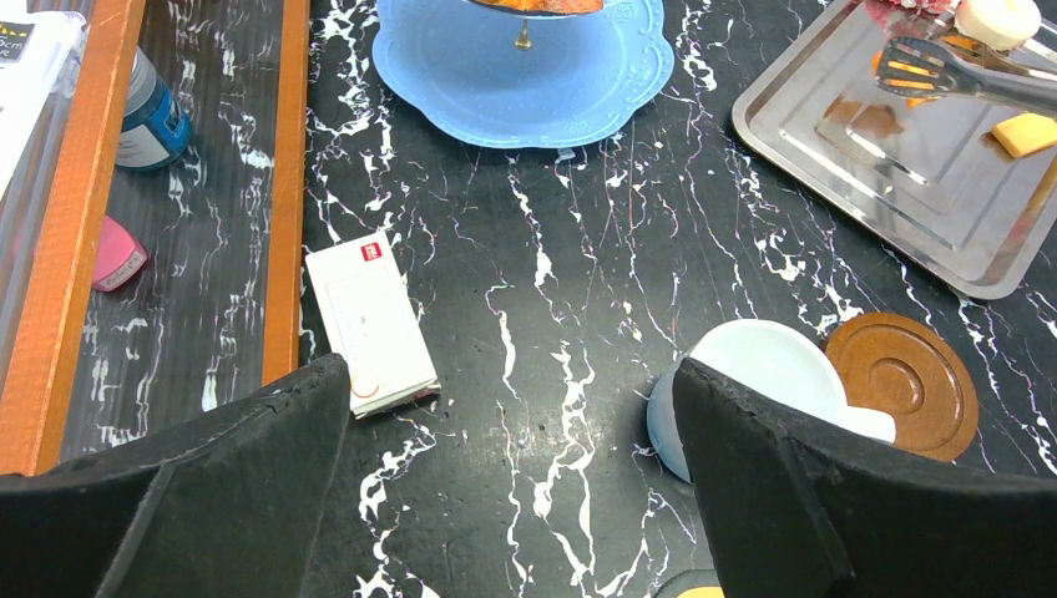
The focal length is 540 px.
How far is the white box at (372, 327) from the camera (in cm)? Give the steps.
Physical size ≈ 11.3 cm
Opposite edges: (345, 243), (397, 404)
Size in pixels = √((397 - 345)² + (404 - 243)²) = 169 px
Distance = focal length · physical size / size in pixels = 540 · 11.3 / 169 = 36.1 cm
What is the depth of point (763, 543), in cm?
9.7
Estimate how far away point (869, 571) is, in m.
0.069
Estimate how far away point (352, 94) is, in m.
0.452
